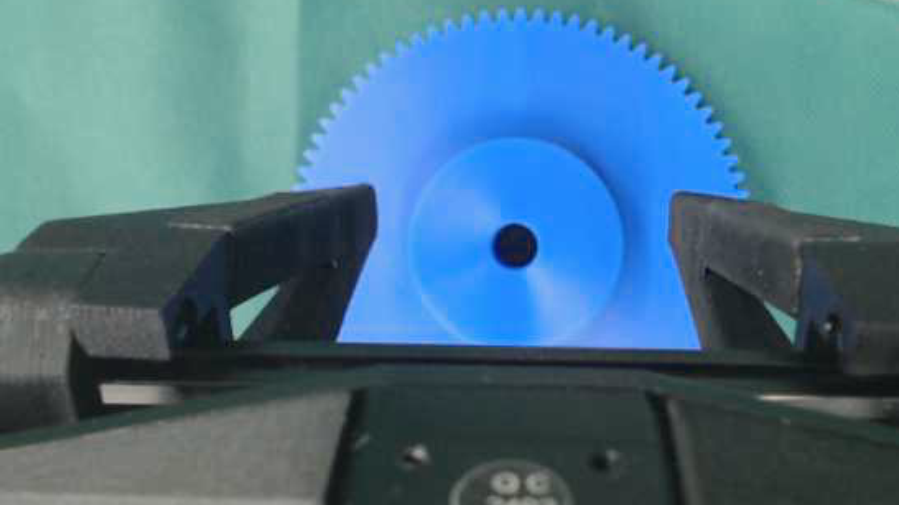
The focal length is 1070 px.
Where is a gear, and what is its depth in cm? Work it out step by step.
Location: (524, 145)
Edges: (302, 173), (740, 182)
Size in the image = sqrt((740 - 302)^2 + (182 - 173)^2) = 438 px
Physical size ≈ 10.2 cm
Depth = focal length * physical size / size in the image = 1070 * 10.2 / 438 = 24.9 cm
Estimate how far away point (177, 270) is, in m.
0.12
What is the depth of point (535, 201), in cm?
24.6
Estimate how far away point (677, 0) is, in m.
0.25
